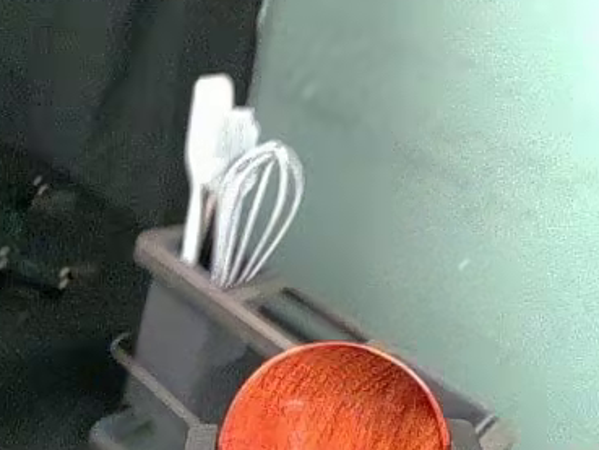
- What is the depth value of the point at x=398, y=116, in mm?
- Approx. 884 mm
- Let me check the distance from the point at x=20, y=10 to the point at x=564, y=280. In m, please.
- Approx. 0.760 m
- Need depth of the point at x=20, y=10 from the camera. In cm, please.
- Approx. 79.0 cm
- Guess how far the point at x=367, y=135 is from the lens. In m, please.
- Approx. 0.917 m
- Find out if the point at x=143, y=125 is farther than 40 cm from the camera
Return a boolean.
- True
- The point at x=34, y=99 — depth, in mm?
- Approx. 857 mm
